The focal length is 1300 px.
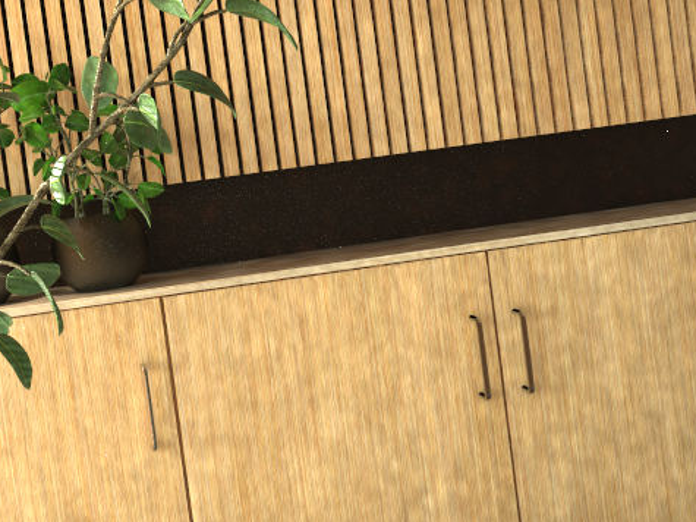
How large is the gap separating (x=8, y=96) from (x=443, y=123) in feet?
8.45

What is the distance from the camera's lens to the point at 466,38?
18.1 ft

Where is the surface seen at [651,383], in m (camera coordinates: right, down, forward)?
(1.15, 0.47, 5.11)

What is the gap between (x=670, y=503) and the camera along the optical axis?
5.15 m

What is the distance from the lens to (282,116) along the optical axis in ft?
17.7

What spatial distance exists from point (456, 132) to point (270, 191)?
0.83 m

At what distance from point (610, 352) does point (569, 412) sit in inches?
10.9

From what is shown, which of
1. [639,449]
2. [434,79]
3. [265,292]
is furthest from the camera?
[434,79]

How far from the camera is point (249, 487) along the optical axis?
483 centimetres

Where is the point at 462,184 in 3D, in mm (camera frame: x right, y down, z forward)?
(497, -339, 5766)

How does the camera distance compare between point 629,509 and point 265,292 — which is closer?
point 265,292

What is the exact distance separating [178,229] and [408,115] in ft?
3.57

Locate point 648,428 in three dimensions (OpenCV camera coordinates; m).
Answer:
(1.14, 0.64, 5.12)

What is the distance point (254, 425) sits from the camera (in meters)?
4.82

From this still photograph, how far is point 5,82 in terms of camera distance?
16.9ft

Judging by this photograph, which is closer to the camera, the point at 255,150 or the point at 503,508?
the point at 503,508

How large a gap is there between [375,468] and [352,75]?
5.37 ft

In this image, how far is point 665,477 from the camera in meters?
5.15

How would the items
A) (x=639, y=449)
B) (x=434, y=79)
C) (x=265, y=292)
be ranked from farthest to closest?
(x=434, y=79) > (x=639, y=449) > (x=265, y=292)

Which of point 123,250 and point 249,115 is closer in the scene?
point 123,250

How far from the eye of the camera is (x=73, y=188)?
16.0 ft

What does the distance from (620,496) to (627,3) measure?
208 cm

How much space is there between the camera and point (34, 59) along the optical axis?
204 inches
